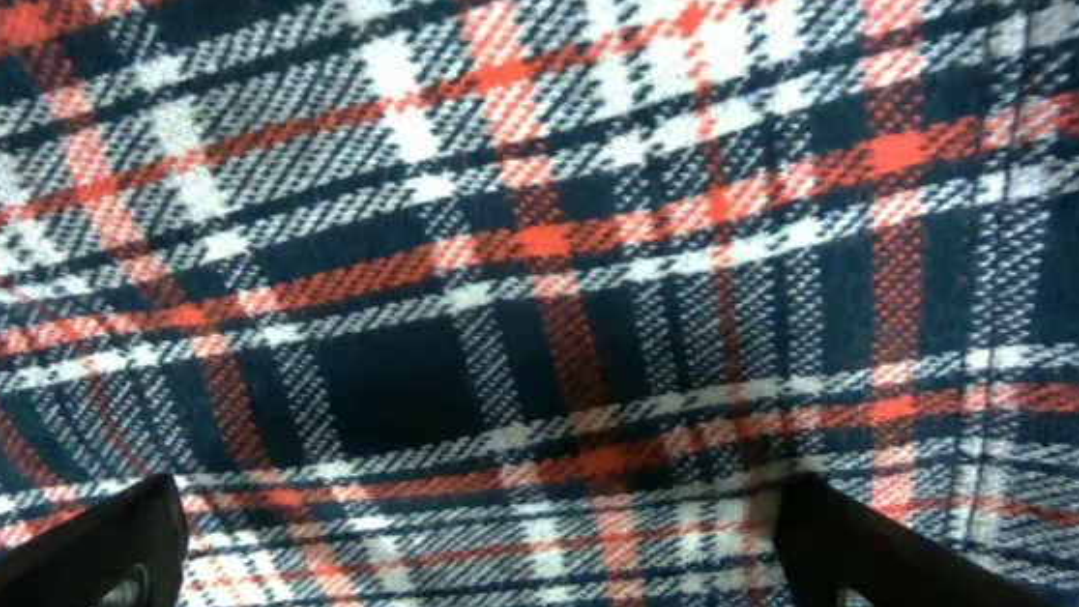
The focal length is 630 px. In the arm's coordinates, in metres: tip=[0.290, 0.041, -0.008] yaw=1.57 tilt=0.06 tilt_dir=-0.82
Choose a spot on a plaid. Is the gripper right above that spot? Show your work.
Plaid: pixel (488, 240)
Where the gripper would land: (495, 504)
Error right in the image ~ -0.001 m
Error up in the image ~ 0.044 m
Image right, in the arm's axes = (cos(yaw), sin(yaw)) = (cos(1.57), sin(1.57)) = (0.001, 1.000)
Image up, in the arm's axes = (-sin(yaw), cos(yaw)) = (-1.000, 0.001)
Move = error right * image right + error up * image up = -0.001 * (0.001, 1.000) + 0.044 * (-1.000, 0.001) = (-0.044, -0.001) m
New position = tip + move = (0.290, 0.041) + (-0.044, -0.001) = (0.246, 0.040) m
Length of the move = sqrt((-0.044)**2 + (-0.001)**2) = 0.044 m
Lined up (within 0.02 m)? 0.044 >= 0.02, so no
